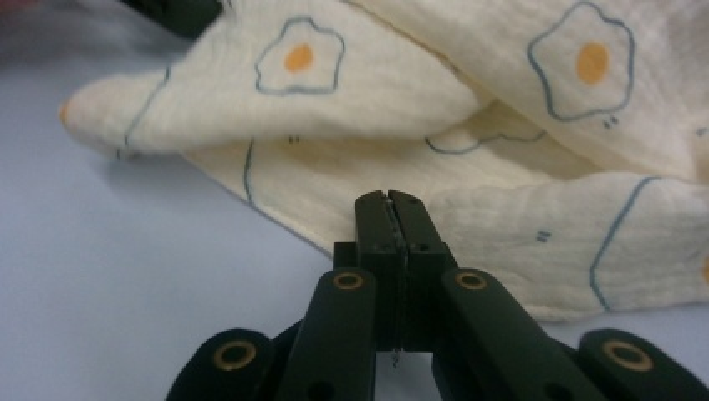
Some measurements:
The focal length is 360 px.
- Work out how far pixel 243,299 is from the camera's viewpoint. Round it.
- around 0.12 m
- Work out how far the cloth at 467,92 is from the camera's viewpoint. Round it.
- around 0.12 m
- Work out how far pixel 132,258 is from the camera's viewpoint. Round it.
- around 0.12 m
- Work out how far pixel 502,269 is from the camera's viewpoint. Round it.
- around 0.10 m
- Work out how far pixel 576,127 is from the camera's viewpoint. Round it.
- around 0.12 m
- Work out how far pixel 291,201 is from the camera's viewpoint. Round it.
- around 0.12 m
